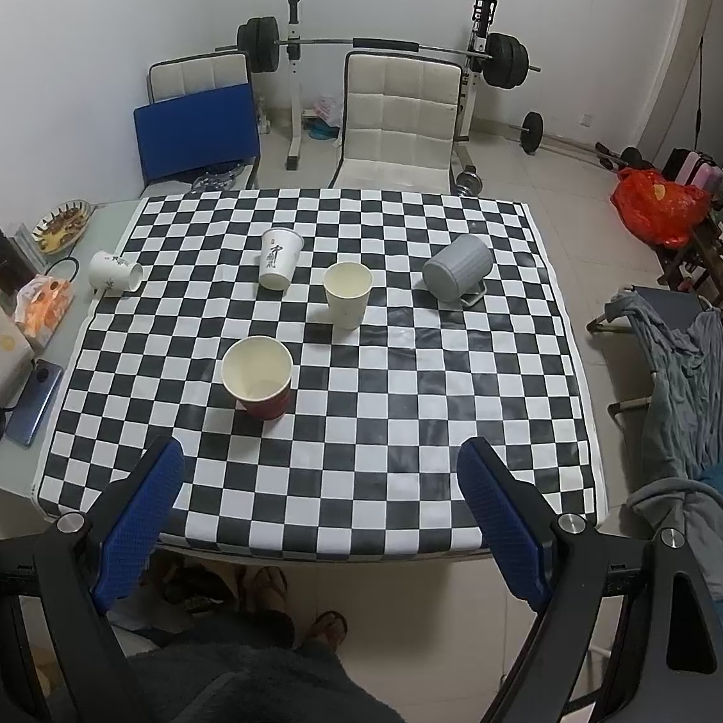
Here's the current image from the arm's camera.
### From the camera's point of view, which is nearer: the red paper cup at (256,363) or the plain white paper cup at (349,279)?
red paper cup

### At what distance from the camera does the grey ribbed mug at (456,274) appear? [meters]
0.594

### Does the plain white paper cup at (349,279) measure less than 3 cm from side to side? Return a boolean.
False

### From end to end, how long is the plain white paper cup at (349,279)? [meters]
0.103

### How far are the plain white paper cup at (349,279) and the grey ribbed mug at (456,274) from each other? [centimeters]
17.5

